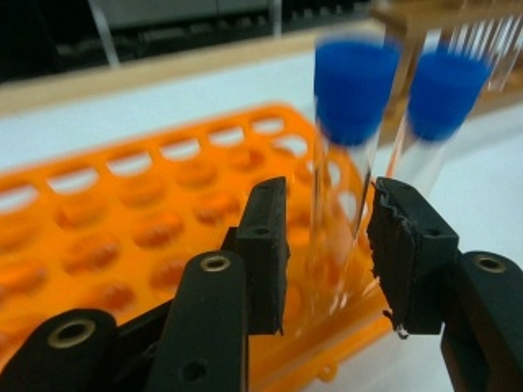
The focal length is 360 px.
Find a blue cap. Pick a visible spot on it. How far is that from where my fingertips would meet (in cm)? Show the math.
Where the fingertips would meet: at (327, 220), depth ≈ 11.4 cm
Blue cap: at (357, 61), depth ≈ 6.0 cm
Forward = object depth − fingertip depth = 6.0 − 11.4 = -5.4 cm
Right of the fingertips ≈ 0.1 cm
Down from the fingertips ≈ -3.0 cm
Total distance = √(forward² + right² + down²) = √((-5.4)² + 0.1² + (-3.0)²) = 6.2 cm
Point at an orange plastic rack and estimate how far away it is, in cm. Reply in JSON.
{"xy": [79, 231], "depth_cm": 12.7}
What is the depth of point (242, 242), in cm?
7.2
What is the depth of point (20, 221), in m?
0.13
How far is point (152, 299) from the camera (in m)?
0.11
